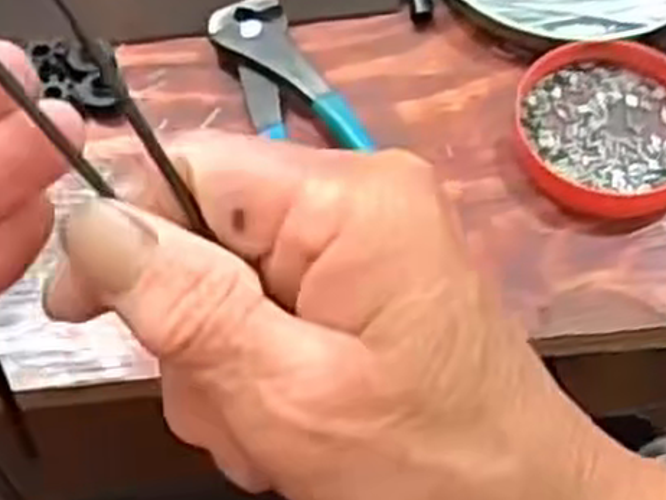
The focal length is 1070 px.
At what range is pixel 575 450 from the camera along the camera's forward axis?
0.20 metres

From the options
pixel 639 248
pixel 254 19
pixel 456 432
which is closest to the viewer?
pixel 456 432

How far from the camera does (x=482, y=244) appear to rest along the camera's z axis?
0.43m

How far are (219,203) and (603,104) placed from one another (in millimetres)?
288

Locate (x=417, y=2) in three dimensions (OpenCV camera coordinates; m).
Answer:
(0.039, -0.112, 0.492)

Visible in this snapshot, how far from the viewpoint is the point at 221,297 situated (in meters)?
0.20

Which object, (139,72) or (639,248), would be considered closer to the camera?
(639,248)

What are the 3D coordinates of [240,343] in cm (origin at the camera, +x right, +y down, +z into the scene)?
(-1.7, 1.7, 19.7)

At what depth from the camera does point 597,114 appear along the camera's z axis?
45.8cm

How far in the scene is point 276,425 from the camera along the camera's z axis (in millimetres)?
193

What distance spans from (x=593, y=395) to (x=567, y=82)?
3.103 feet

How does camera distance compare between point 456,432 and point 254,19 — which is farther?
point 254,19

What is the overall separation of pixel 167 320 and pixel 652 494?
0.345ft

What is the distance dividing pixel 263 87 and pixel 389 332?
28.5 cm

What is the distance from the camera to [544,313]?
0.41 m

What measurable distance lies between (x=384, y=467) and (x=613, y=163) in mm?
283

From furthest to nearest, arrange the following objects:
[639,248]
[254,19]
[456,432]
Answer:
[254,19] → [639,248] → [456,432]

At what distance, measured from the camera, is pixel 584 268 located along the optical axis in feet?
1.38

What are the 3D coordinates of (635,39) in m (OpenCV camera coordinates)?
(0.137, -0.095, 0.477)

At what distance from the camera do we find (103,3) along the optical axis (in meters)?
0.49

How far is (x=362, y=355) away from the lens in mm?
194

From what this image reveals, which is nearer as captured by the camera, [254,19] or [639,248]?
[639,248]

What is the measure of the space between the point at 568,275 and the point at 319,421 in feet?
0.81
